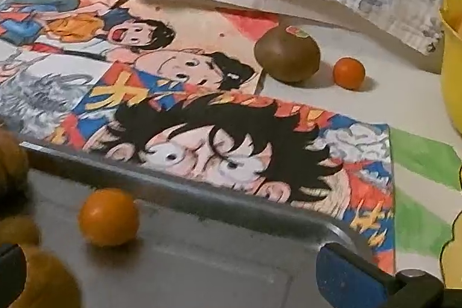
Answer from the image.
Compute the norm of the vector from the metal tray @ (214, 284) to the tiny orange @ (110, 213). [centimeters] 7.1 centimeters.
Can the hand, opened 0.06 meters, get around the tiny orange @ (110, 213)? Yes.
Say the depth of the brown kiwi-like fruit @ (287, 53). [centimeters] 41.3 centimeters.
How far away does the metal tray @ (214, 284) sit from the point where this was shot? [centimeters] 24.2 centimeters.
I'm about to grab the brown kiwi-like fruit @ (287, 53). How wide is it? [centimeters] 6.1 centimeters.
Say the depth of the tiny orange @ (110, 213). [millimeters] 249 millimeters.
